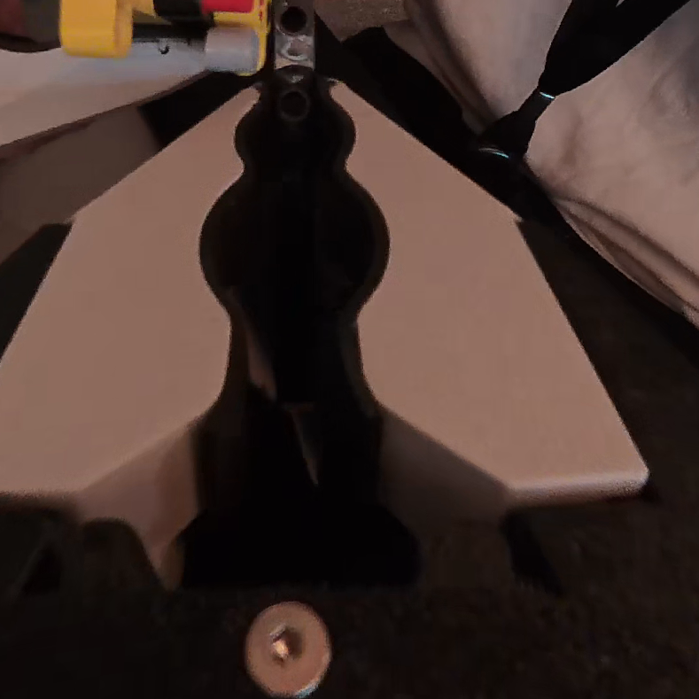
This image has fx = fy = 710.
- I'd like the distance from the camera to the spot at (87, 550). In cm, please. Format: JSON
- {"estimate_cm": 6.5}
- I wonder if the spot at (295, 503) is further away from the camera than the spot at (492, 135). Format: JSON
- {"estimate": false}
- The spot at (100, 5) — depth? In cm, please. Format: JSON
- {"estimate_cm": 8.7}
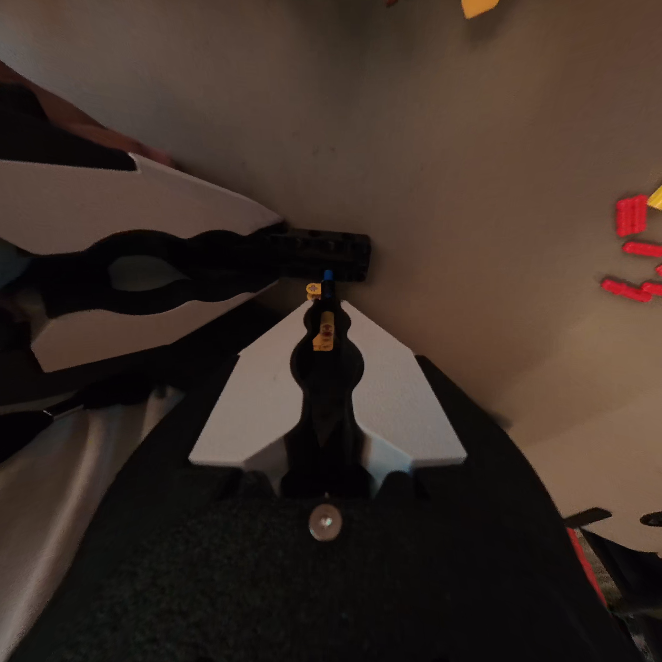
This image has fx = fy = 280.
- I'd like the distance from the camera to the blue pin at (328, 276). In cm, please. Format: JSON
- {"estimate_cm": 14.1}
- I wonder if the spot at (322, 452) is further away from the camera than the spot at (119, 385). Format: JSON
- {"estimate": true}
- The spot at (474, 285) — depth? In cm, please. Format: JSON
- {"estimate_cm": 14.8}
